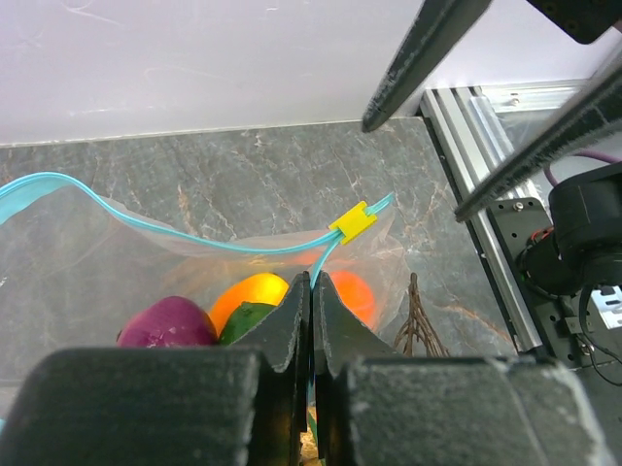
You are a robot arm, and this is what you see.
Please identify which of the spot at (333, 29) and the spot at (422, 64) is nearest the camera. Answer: The spot at (422, 64)
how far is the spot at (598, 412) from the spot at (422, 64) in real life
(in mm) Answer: Approximately 401 mm
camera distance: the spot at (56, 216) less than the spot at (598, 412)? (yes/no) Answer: No
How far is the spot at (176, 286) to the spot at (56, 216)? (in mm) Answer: Approximately 170 mm
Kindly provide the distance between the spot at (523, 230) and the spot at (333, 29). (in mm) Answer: Approximately 332 mm
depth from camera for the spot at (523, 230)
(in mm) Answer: Approximately 446 mm
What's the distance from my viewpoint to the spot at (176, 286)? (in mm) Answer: Approximately 396 mm
